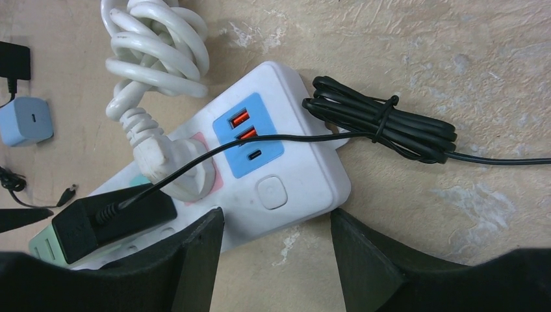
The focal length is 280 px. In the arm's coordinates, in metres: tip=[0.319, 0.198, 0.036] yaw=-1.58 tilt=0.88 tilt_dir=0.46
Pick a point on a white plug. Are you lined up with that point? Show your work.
White plug: at (195, 181)
Spot straight below the gripper: (277, 209)
Error right in the image ≈ -0.037 m
Error up in the image ≈ 0.016 m
Image right, in the arm's axes = (cos(yaw), sin(yaw)) = (cos(-1.58), sin(-1.58)) = (-0.009, -1.000)
Image up, in the arm's axes = (-sin(yaw), cos(yaw)) = (1.000, -0.009)
Move = error right * image right + error up * image up = -0.037 * (-0.009, -1.000) + 0.016 * (1.000, -0.009) = (0.016, 0.037) m
New position = tip + move = (0.319, 0.198) + (0.016, 0.037) = (0.335, 0.235) m
Length of the move = sqrt(0.016^2 + 0.037^2) = 0.040 m
Lined up (within 0.02 m)? 0.040 >= 0.02, so no
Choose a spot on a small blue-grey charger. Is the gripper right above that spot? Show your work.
Small blue-grey charger: at (26, 120)
Spot straight below the gripper: (277, 209)
Error right in the image ≈ -0.274 m
Error up in the image ≈ 0.057 m
Image right, in the arm's axes = (cos(yaw), sin(yaw)) = (cos(-1.58), sin(-1.58)) = (-0.009, -1.000)
Image up, in the arm's axes = (-sin(yaw), cos(yaw)) = (1.000, -0.009)
Move = error right * image right + error up * image up = -0.274 * (-0.009, -1.000) + 0.057 * (1.000, -0.009) = (0.059, 0.273) m
New position = tip + move = (0.319, 0.198) + (0.059, 0.273) = (0.378, 0.471) m
Length of the move = sqrt(0.059^2 + 0.273^2) = 0.279 m
Lined up (within 0.02 m)? 0.279 >= 0.02, so no
